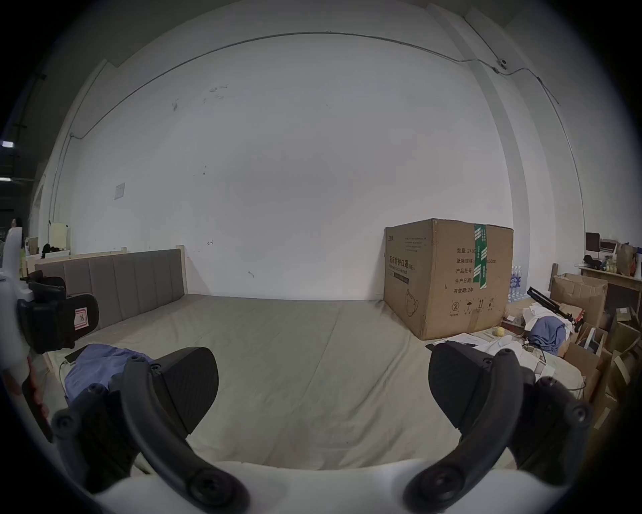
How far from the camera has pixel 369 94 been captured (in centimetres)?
114.8

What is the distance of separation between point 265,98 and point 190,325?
66.49 inches

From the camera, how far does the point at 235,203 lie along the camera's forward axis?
4.057ft

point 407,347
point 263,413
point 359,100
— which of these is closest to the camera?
point 263,413

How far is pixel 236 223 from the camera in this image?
1.249 meters

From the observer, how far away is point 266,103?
3.839 feet

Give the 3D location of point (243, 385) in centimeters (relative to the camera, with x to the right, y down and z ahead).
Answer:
(-21.4, 35.3, 42.2)

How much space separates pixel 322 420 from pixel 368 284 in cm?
101.8

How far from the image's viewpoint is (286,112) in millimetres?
1176

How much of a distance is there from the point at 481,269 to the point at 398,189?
0.801 metres

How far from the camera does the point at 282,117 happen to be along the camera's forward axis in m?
1.181

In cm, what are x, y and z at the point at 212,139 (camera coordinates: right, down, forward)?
(-87.6, -95.5, 119.2)

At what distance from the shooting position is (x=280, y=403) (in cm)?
37.3

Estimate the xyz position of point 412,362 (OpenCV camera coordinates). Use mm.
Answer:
(306, 350, 529)

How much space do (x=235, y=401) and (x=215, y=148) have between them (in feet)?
5.271

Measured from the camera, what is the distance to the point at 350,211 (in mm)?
1239

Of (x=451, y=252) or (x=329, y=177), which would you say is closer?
(x=451, y=252)

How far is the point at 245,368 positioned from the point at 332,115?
1.593 meters

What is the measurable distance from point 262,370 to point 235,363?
0.098m

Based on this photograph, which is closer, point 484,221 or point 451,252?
point 451,252

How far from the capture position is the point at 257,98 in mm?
1166

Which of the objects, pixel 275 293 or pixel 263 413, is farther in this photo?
pixel 275 293

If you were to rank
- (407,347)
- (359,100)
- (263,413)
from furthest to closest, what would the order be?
1. (359,100)
2. (407,347)
3. (263,413)
